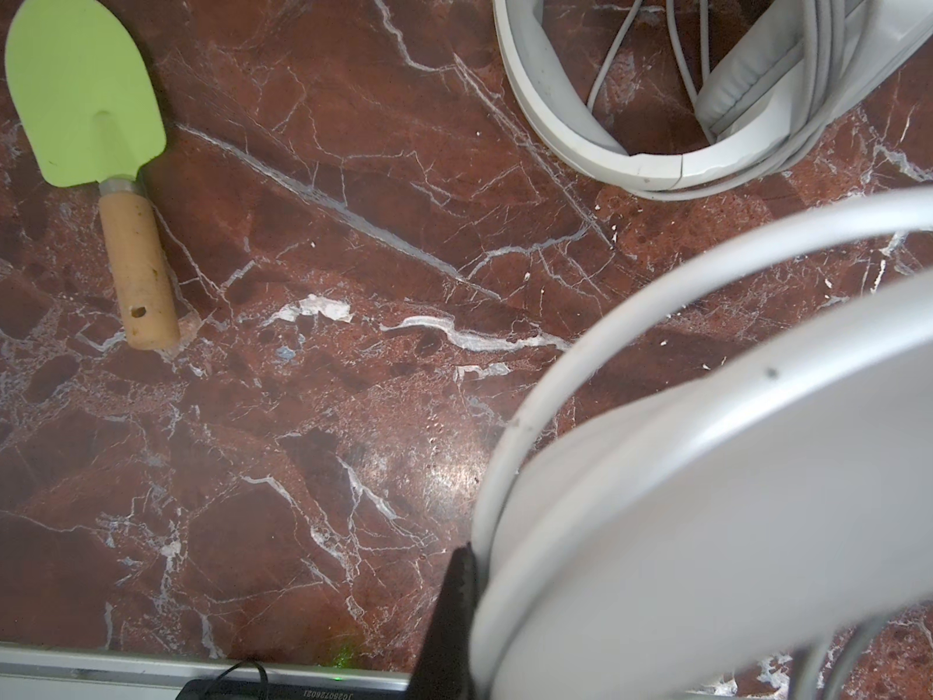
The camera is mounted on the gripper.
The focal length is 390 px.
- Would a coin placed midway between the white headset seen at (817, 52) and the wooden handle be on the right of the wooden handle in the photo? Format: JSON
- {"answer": "yes"}
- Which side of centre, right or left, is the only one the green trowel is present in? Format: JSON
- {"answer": "left"}
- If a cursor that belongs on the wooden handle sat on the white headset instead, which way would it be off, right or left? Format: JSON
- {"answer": "right"}
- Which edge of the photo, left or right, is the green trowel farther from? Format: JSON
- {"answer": "right"}
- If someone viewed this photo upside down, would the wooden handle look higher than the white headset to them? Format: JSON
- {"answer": "yes"}
